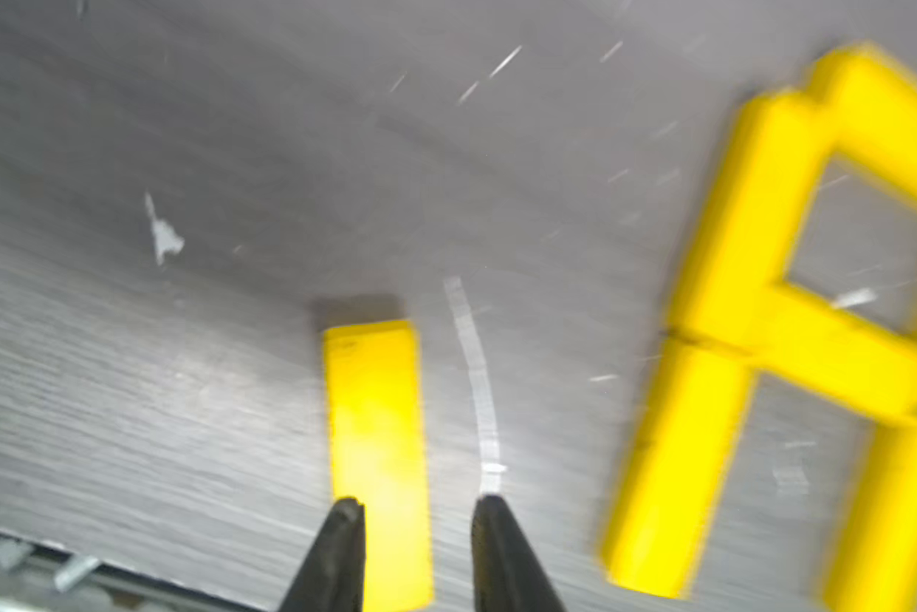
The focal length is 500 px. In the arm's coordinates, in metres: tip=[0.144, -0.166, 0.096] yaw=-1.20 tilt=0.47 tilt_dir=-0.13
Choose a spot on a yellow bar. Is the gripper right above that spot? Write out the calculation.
Yellow bar: at (371, 353)
Going straight down, the gripper lands at: (364, 415)
Error right in the picture ≈ 0.002 m
Error up in the picture ≈ 0.017 m
Picture right, in the arm's axes = (cos(yaw), sin(yaw)) = (cos(-1.20), sin(-1.20)) = (0.362, -0.932)
Picture up, in the arm's axes = (-sin(yaw), cos(yaw)) = (0.932, 0.362)
Move = error right * picture right + error up * picture up = 0.002 * (0.362, -0.932) + 0.017 * (0.932, 0.362) = (0.017, 0.004) m
New position = tip + move = (0.144, -0.166) + (0.017, 0.004) = (0.161, -0.162) m
Length of the move = sqrt(0.017^2 + 0.004^2) = 0.017 m
Lined up (within 0.02 m)? 0.017 < 0.02, so yes
